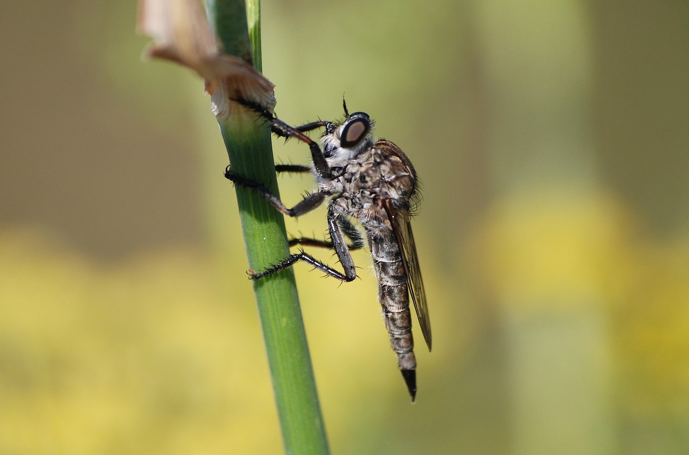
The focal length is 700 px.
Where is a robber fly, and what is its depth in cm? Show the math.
Position in the image: (367, 205)
Opposite edges: (315, 122), (414, 398)
Size in the image = √((414 - 315)² + (398 - 122)²) = 293 px
True size ≈ 2.0 cm
Distance = focal length × true size / size in the image = 700 × 2.0 / 293 = 4.8 cm
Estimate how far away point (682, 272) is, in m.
0.06
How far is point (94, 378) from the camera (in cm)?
5.2
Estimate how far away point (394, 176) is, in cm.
4.8
